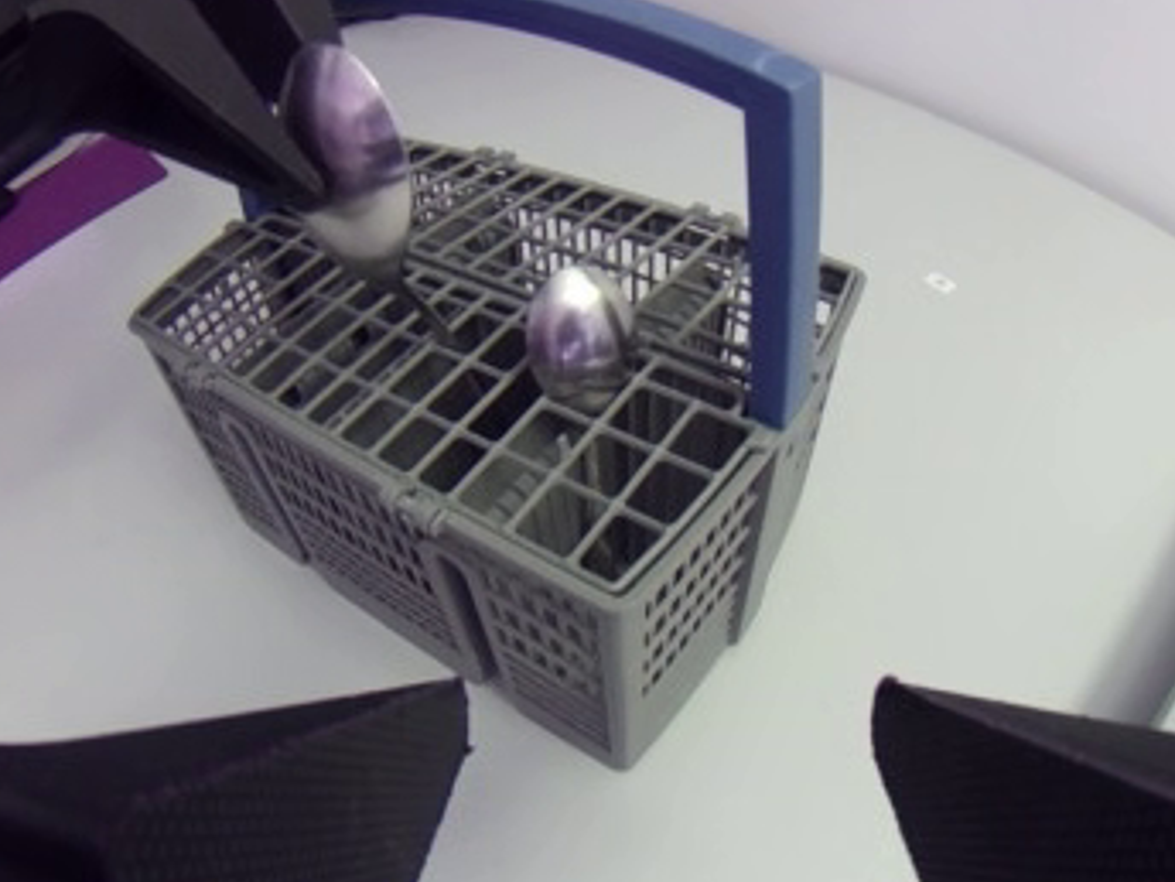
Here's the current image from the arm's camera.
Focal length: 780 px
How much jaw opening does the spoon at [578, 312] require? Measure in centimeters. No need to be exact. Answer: 3 cm
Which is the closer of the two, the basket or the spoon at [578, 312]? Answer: the basket
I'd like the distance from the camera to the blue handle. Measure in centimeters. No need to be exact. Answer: 14 cm
